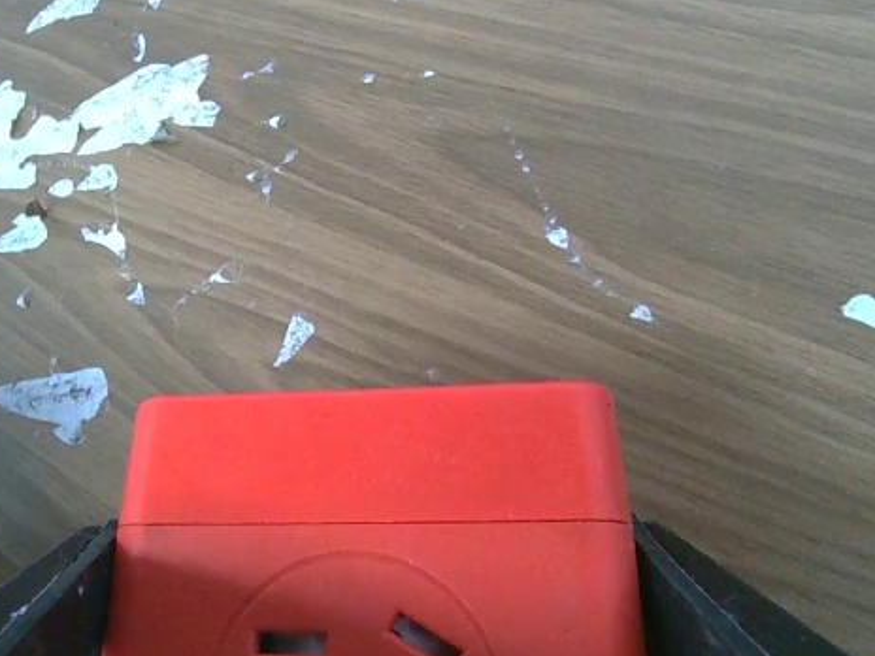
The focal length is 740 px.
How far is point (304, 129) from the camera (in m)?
0.183
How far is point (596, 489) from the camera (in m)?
0.080
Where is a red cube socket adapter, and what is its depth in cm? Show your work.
Location: (366, 577)
Edge pixels: (115, 574), (636, 574)
Span in the image = 636 - 115 = 521 px
Real span ≈ 5.7 cm
Distance from the camera = focal length · real span / span in the image = 740 · 5.7 / 521 = 8.1 cm
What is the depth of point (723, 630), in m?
0.070
